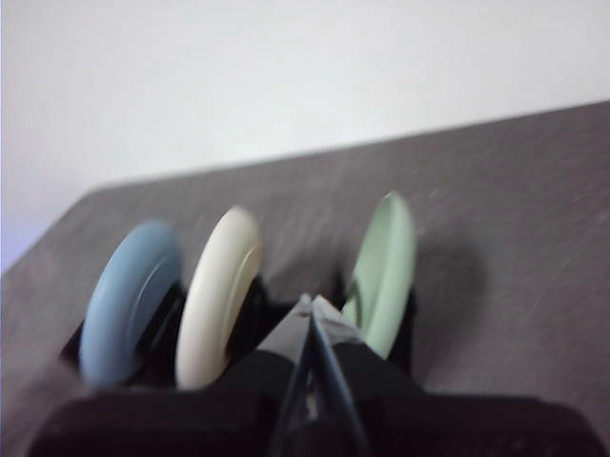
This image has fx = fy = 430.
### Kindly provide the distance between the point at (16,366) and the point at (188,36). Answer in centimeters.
60.9

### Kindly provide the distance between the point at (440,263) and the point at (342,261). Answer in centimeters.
13.3

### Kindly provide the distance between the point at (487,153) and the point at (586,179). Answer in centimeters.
14.8

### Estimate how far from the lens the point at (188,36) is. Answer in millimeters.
776

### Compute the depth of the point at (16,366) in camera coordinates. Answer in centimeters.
64.4

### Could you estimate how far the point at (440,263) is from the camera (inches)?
21.1

